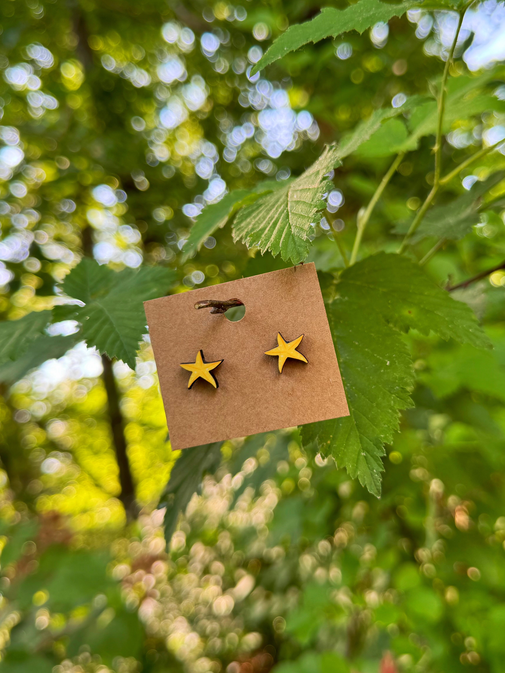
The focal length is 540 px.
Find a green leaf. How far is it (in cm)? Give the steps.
Pixel: (382, 355)
Edges: (348, 472), (411, 262)
Size in the image = √((411 − 348)² + (472 − 262)²) = 219 px
Actual size ≈ 7.2 cm
Distance = focal length × actual size ÷ size in the image = 540 × 7.2 ÷ 219 = 17.8 cm
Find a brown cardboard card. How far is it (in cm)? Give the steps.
Pixel: (245, 359)
Edges: (160, 381), (330, 336)
Size in the image = √((330 − 160)² + (381 − 336)²) = 176 px
Actual size ≈ 5.1 cm
Distance = focal length × actual size ÷ size in the image = 540 × 5.1 ÷ 176 = 15.6 cm
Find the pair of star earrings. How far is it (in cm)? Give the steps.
Pixel: (275, 352)
Edges: (182, 368), (298, 345)
Size in the image = √((298 − 182)² + (368 − 345)²) = 118 px
Actual size ≈ 3.4 cm
Distance = focal length × actual size ÷ size in the image = 540 × 3.4 ÷ 118 = 15.6 cm
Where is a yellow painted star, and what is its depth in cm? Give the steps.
Pixel: (201, 369)
Edges: (181, 363), (217, 379)
Size in the image = √((217 − 181)² + (379 − 363)²) = 39 px
Actual size ≈ 1.1 cm
Distance = focal length × actual size ÷ size in the image = 540 × 1.1 ÷ 39 = 15.2 cm
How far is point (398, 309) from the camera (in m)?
0.18
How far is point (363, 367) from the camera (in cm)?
17.1
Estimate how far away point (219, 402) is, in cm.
15.7
